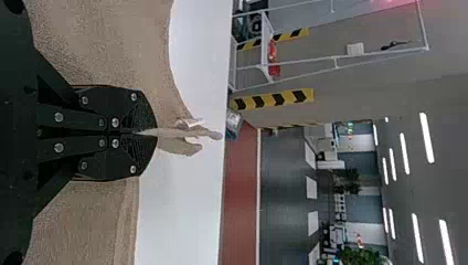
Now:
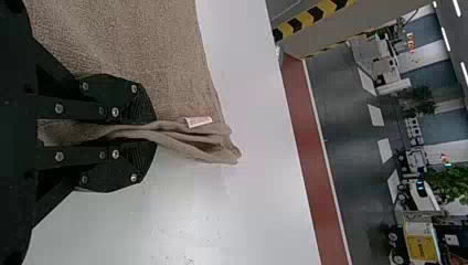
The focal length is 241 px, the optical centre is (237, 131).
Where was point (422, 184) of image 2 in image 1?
[337, 263]
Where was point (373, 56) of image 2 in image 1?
[319, 136]
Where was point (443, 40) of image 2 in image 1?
[373, 134]
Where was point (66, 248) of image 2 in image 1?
out of view
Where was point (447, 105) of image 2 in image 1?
[368, 190]
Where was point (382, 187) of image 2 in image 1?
[303, 258]
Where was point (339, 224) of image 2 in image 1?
out of view
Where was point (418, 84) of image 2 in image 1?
[351, 166]
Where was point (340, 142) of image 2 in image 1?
[274, 212]
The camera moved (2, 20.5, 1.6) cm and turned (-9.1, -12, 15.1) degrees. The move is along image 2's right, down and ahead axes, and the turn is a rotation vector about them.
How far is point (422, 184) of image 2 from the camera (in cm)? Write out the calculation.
Match in image 1: (337, 263)
Lens distortion: small
Corrected for the turn = (337, 263) rotated by (9.1, 12, -15.1) degrees = (423, 192)
Disparity in y = 192 - 184 = 8 px, too small to triangulate
Depth by eye ~ 572.6 cm
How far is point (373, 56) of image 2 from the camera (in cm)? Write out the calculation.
Match in image 1: (319, 136)
Lens distortion: small
Corrected for the turn = (319, 136) rotated by (9.1, 12, -15.1) degrees = (375, 65)
Disparity in y = 65 - 56 = 9 px, too small to triangulate
Depth by eye ~ 598.9 cm
